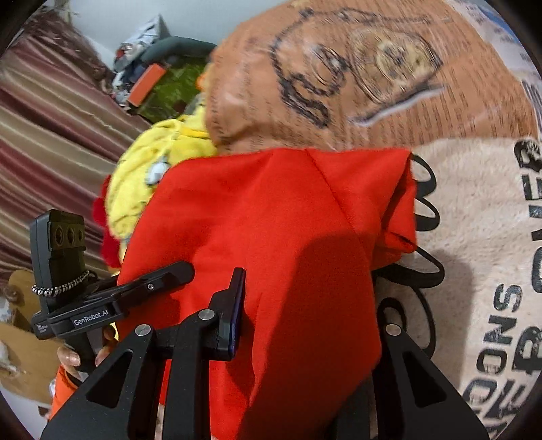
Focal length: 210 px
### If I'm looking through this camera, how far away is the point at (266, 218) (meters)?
0.111 meters

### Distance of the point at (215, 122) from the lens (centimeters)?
24.4 centimeters

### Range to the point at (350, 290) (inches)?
2.8 inches

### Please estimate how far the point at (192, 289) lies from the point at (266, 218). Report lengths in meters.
0.088 meters

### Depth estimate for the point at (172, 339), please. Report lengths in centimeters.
6.3 centimeters

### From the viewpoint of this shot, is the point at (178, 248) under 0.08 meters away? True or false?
False

